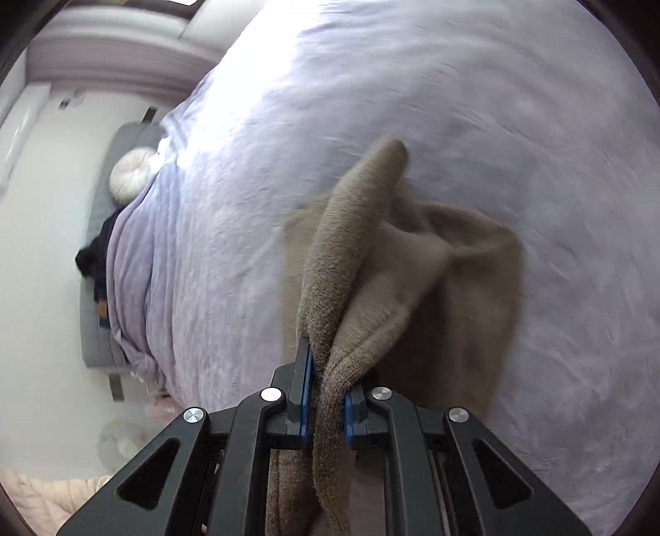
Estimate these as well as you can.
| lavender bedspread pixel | <495, 103> |
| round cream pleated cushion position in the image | <130, 175> |
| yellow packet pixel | No yellow packet in view. |
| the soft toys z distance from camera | Not in this picture. |
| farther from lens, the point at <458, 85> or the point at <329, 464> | The point at <458, 85>. |
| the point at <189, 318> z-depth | 70 cm. |
